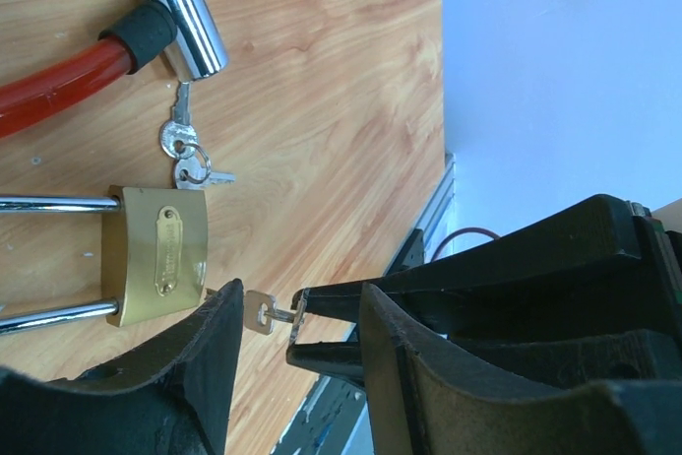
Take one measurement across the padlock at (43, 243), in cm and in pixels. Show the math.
Physical size ≈ 4.5 cm
Edge pixels: (39, 196), (50, 325)
Size in pixels = √((50 − 39)² + (325 − 196)²) = 129 px
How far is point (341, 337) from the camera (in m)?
0.391
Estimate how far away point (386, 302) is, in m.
0.119
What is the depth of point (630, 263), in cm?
12.3
